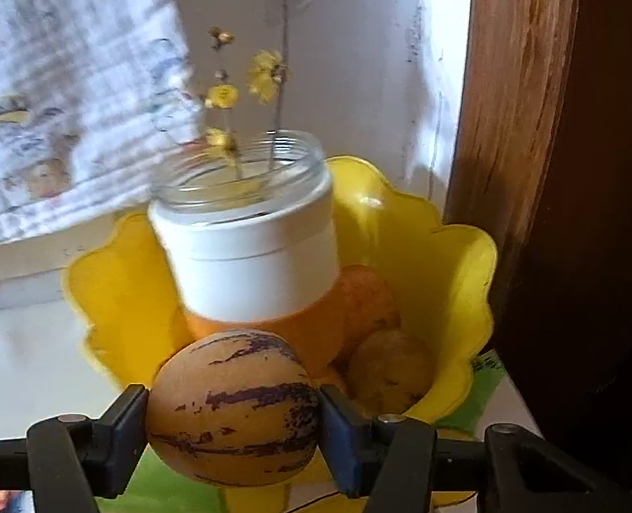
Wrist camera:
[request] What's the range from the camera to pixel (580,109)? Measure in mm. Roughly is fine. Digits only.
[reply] 247
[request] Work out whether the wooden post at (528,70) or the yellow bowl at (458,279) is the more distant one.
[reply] yellow bowl
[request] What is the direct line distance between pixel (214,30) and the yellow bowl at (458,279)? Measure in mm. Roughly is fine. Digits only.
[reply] 193
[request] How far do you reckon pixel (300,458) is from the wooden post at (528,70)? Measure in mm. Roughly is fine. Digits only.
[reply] 220
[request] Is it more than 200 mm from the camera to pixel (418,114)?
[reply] yes
